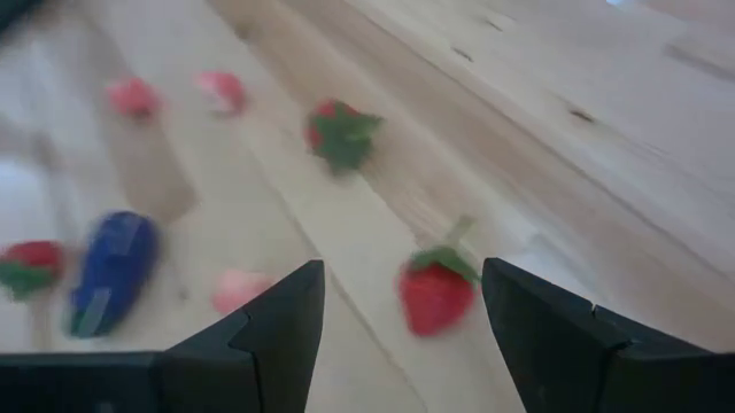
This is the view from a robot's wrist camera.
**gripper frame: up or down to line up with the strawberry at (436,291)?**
down

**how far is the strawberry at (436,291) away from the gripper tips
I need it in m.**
~0.047 m

